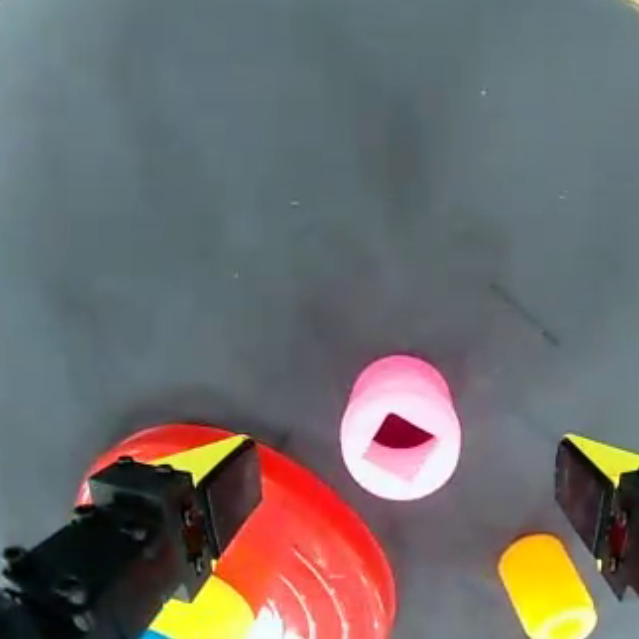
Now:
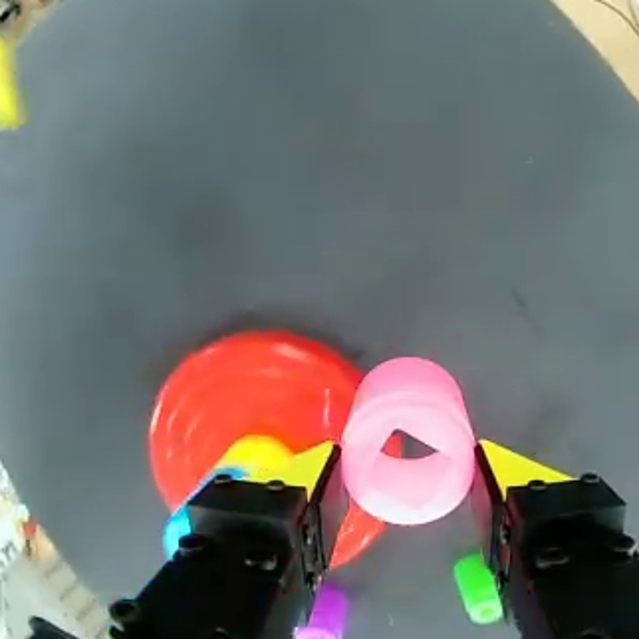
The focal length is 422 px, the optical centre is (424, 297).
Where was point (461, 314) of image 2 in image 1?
[415, 353]
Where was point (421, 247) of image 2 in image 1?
[330, 262]
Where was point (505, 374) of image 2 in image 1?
[504, 427]
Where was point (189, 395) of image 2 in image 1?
hidden
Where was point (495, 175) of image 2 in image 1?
[422, 124]
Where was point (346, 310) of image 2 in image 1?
[246, 381]
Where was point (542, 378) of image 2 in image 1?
[564, 419]
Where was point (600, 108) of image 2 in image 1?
[560, 1]
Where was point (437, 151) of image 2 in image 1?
[327, 113]
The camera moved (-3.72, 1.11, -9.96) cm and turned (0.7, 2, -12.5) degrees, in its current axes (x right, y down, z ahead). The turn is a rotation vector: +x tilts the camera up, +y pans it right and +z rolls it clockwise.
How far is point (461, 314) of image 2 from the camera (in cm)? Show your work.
In image 1: (415, 353)
Lens distortion: small
Corrected for the turn = (415, 353) rotated by (-0.7, -2, 12.5) degrees = (388, 353)
Parallax in x = 388 − 461 = -73 px
Pixels from centre = 388 − 424 = -36 px
Depth = (focal length × move right − pixels from centre × move ahead) ÷ parallax = (422 × (-3.72) − (-36) × (-9.96)) ÷ (-73) = (-1569.84 − 358.56) ÷ (-73) = -1928.4 ÷ (-73) = 26.4 cm
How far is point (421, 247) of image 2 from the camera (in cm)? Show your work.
In image 1: (330, 262)
Lens distortion: small
Corrected for the turn = (330, 262) rotated by (-0.7, -2, 12.5) degrees = (324, 246)
Parallax in x = 324 − 421 = -97 px
Pixels from centre = 324 − 424 = -100 px
Depth = (focal length × move right − pixels from centre × move ahead) ÷ parallax = (422 × (-3.72) − (-100) × (-9.96)) ÷ (-97) = (-1569.84 − 996) ÷ (-97) = -2565.84 ÷ (-97) = 26.5 cm
